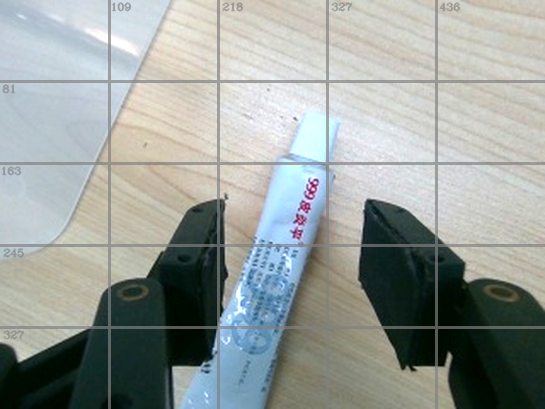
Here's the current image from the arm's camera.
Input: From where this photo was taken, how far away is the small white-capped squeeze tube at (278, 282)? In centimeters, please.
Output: 12.9 cm
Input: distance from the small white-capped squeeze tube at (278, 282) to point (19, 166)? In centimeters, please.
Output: 12.0 cm
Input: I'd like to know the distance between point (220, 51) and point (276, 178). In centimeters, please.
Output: 6.0 cm
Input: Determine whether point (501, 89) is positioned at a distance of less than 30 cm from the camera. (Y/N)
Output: Y
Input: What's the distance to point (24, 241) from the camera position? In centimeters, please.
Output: 15.3 cm
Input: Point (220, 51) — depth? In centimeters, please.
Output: 15.1 cm
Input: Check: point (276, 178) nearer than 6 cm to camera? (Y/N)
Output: N
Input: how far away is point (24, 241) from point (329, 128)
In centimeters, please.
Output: 13.5 cm
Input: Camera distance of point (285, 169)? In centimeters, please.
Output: 13.1 cm
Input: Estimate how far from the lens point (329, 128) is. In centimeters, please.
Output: 13.9 cm
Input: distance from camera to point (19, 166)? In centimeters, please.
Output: 15.3 cm
